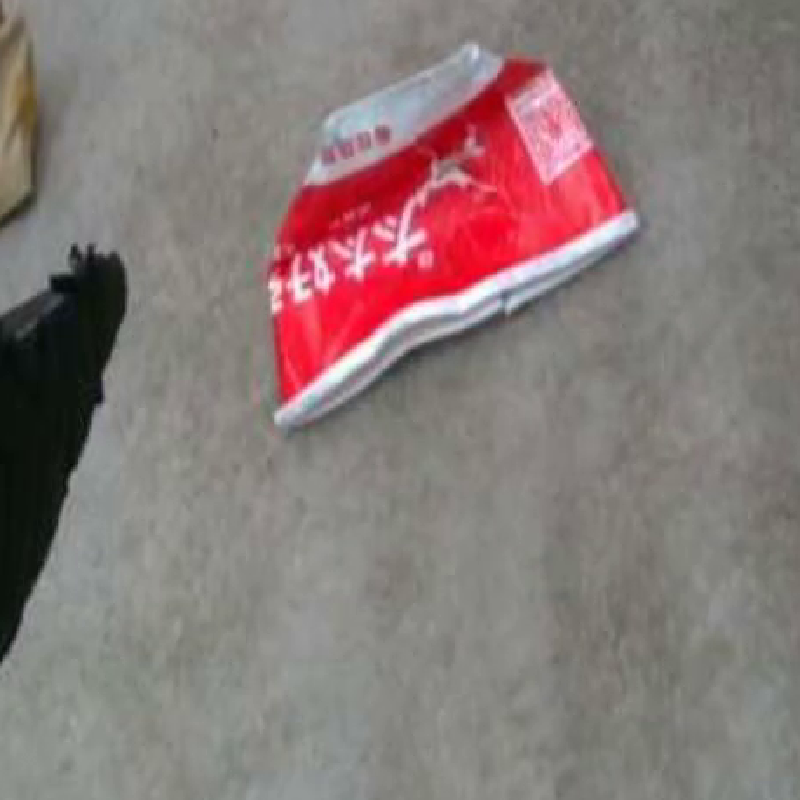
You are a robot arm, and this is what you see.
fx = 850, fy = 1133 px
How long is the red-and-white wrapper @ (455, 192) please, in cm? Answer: 15.3 cm
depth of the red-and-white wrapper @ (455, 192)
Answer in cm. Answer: 38.6 cm
